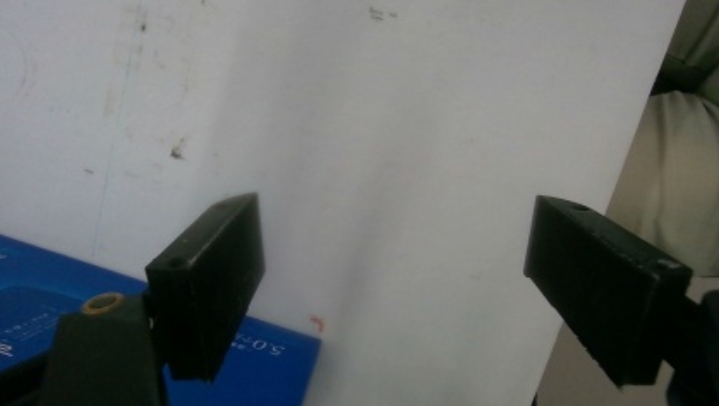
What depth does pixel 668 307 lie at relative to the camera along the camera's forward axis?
6.6cm

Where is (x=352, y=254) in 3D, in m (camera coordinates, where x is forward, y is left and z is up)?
(0.225, 0.004, -0.031)

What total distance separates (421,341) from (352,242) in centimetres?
7.6

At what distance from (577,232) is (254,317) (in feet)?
0.651

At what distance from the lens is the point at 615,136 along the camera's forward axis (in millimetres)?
212

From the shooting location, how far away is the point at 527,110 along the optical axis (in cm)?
21.2

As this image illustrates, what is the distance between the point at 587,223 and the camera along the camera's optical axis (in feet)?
0.273

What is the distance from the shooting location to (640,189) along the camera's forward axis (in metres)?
0.321

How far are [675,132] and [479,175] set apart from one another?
0.242m

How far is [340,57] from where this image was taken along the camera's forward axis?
0.213 m

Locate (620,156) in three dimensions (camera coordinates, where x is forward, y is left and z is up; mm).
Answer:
(213, -150, 27)

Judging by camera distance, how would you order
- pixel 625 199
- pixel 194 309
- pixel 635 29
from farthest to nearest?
pixel 625 199
pixel 635 29
pixel 194 309

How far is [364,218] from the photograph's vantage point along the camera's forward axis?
22.2cm

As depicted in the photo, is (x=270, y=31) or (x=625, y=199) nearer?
(x=270, y=31)

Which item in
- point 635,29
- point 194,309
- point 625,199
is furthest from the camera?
point 625,199

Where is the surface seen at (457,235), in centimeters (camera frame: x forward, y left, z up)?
(22.1, -5.8, -1.9)

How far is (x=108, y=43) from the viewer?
217mm

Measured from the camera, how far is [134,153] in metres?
0.224

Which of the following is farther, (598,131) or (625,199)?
(625,199)

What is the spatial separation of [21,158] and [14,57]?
60 millimetres

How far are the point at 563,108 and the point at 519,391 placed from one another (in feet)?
0.571

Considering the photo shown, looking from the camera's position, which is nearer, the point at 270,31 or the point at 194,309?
the point at 194,309

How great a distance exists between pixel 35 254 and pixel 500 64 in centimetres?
29.8
